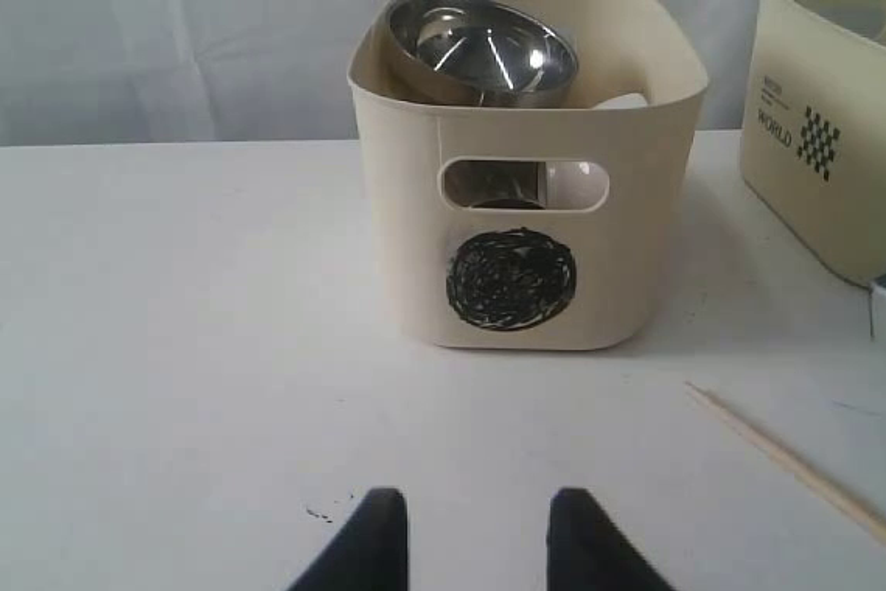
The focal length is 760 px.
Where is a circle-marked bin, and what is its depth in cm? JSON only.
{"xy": [555, 279], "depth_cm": 39.0}
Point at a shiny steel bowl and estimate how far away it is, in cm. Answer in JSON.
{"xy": [462, 53], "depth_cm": 48.3}
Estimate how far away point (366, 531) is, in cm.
10.0
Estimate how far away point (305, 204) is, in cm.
59.2
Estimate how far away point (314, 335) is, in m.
0.445
